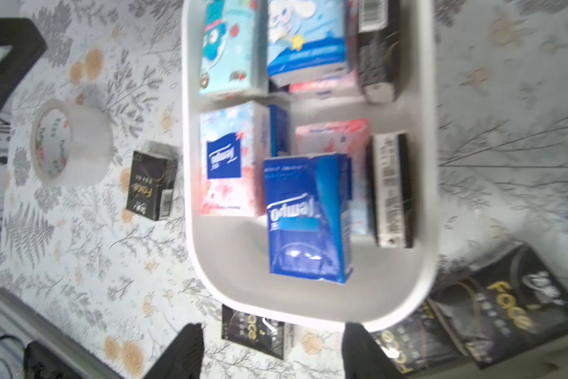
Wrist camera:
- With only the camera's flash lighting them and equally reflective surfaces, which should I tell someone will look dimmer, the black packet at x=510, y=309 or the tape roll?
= the tape roll
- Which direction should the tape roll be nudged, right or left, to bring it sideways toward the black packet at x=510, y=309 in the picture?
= right
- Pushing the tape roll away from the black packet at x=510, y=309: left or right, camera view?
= left
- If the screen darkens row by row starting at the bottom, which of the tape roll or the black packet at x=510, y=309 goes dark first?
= the black packet
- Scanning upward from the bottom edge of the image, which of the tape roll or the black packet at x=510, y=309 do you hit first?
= the black packet
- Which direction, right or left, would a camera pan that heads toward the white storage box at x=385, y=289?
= right
